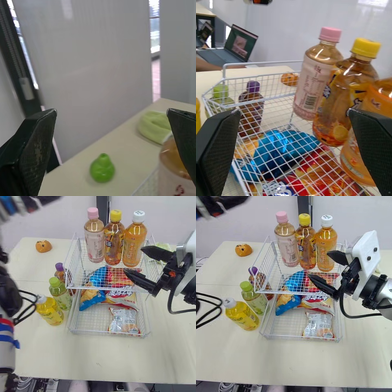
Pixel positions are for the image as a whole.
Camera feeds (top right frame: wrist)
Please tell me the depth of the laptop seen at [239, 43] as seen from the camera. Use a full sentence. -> The camera is separated from the laptop seen at [239, 43] by 118.0 cm.
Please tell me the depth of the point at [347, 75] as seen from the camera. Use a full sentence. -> The camera is separated from the point at [347, 75] by 20.4 cm.
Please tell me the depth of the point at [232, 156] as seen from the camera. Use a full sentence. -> The camera is separated from the point at [232, 156] by 8.4 cm.
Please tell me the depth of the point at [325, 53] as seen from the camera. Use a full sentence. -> The camera is separated from the point at [325, 53] by 24.0 cm.
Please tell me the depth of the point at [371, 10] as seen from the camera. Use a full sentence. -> The camera is separated from the point at [371, 10] by 70.0 cm.
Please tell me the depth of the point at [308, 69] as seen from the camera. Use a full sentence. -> The camera is separated from the point at [308, 69] by 23.9 cm.
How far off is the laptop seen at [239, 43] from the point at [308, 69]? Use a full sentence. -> Measured point to point, the point at [308, 69] and the laptop seen at [239, 43] are 109.9 cm apart.
